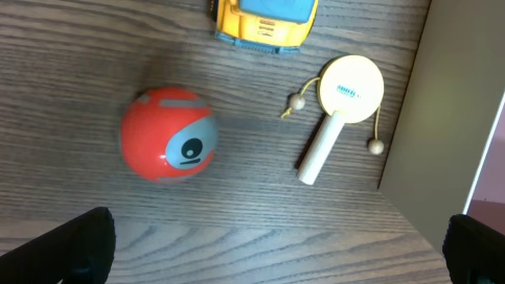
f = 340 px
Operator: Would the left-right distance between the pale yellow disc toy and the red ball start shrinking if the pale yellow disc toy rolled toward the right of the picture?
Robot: no
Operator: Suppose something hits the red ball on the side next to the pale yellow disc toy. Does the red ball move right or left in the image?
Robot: left
